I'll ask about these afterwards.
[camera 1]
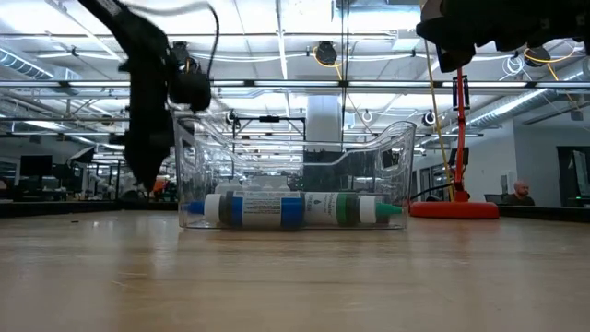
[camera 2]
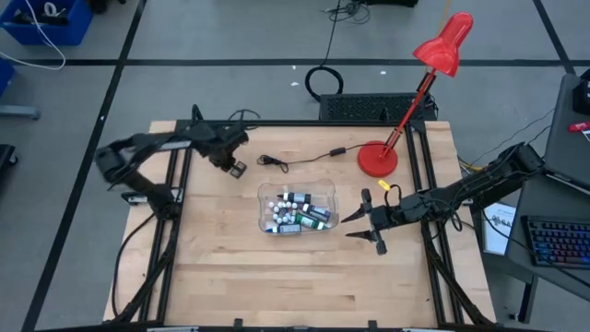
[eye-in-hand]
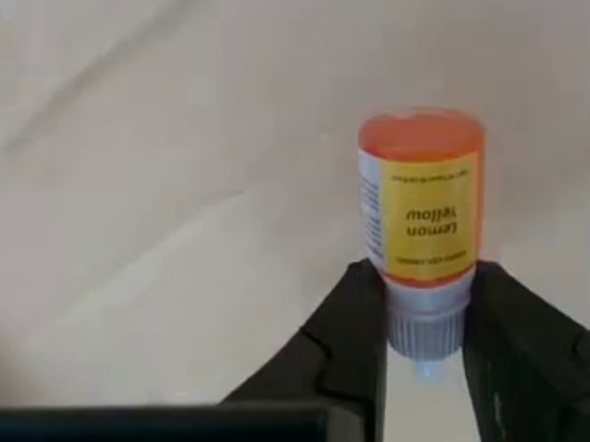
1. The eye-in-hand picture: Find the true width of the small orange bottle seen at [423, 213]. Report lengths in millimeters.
17 mm
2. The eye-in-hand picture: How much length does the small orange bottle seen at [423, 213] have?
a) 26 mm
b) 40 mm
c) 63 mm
b
